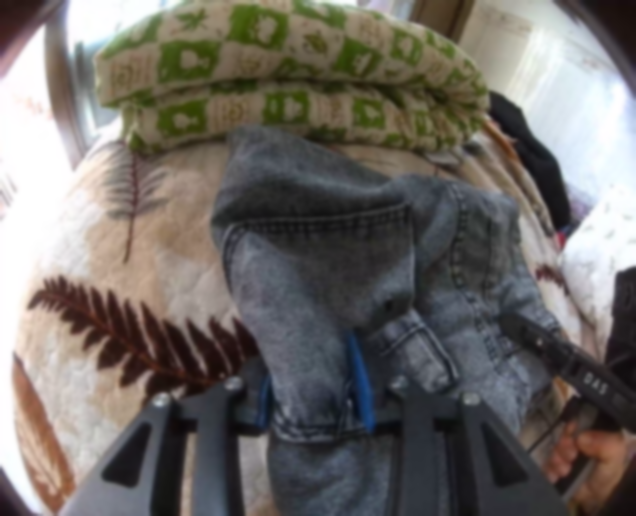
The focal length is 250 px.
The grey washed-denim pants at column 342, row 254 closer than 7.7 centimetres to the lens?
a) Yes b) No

b)

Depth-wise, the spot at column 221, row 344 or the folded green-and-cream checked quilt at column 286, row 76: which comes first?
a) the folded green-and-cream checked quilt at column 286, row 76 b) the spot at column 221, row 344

b)

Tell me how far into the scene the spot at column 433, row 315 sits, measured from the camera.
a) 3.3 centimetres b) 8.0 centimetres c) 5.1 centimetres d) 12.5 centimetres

d)

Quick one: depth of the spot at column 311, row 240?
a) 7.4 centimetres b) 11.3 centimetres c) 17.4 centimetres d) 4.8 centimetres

b)

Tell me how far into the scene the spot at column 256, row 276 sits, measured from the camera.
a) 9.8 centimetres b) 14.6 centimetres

a)

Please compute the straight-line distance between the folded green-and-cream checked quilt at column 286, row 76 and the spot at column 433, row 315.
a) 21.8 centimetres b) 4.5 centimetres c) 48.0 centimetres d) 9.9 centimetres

a)

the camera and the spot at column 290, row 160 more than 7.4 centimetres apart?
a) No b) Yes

b)

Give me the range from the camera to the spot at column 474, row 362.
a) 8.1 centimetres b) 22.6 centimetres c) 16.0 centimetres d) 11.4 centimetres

d)

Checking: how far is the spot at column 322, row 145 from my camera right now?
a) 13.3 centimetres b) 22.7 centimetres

b)

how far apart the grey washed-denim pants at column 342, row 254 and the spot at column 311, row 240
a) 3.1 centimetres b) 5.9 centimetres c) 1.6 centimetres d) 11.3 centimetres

c)

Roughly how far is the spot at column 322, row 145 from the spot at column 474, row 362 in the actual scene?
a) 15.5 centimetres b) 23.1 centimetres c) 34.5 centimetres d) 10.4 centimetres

b)

